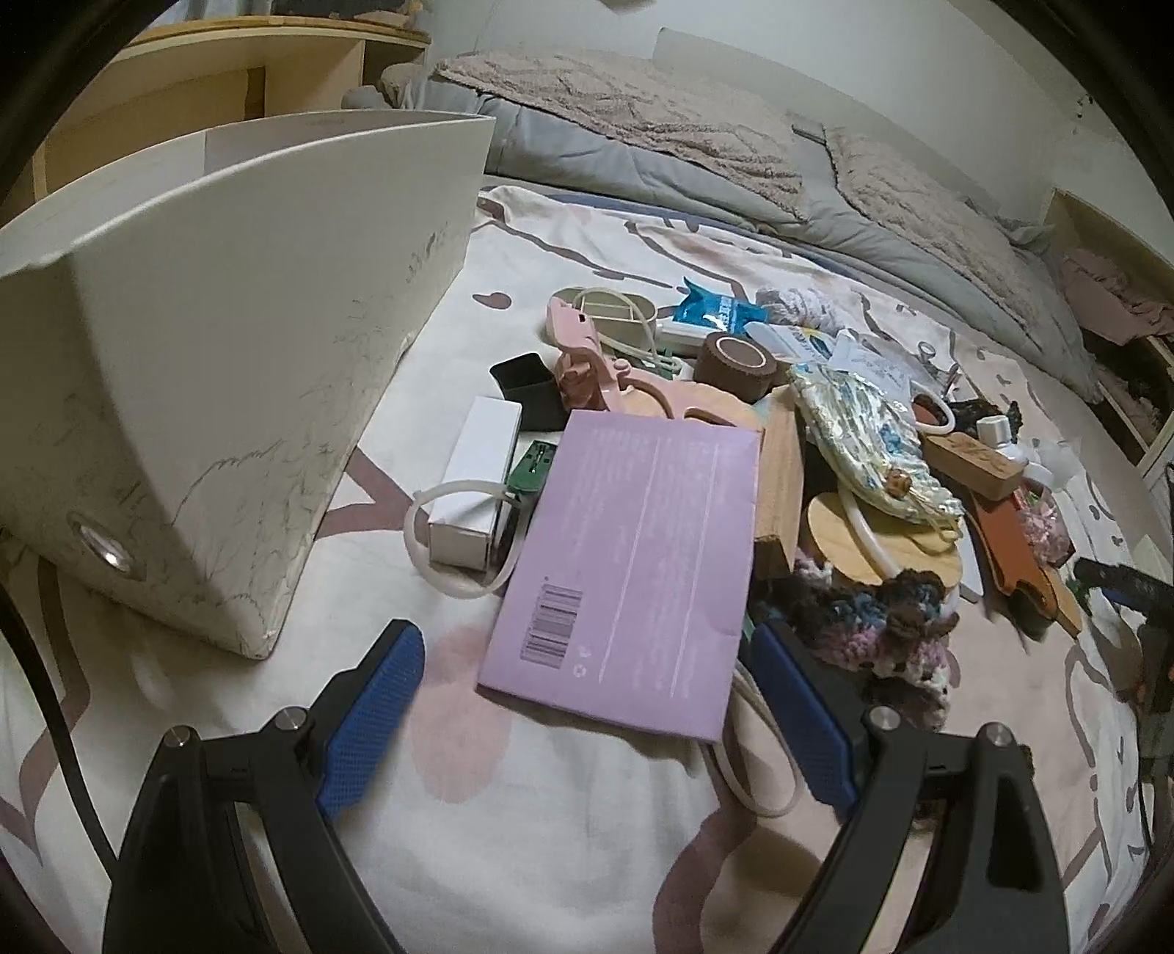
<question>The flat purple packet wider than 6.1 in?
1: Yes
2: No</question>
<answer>2</answer>
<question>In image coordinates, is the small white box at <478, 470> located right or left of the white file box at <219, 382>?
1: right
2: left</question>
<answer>1</answer>
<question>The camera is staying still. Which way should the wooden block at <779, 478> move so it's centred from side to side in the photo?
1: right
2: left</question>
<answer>2</answer>
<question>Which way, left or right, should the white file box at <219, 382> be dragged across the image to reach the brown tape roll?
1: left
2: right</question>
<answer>2</answer>
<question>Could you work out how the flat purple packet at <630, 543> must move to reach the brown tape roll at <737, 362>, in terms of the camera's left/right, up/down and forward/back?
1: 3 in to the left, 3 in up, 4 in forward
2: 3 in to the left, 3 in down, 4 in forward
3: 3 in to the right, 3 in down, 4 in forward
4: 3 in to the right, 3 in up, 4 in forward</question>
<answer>4</answer>
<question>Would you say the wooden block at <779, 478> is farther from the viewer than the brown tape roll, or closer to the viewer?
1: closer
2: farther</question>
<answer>1</answer>
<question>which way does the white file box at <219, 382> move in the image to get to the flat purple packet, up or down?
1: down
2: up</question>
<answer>1</answer>
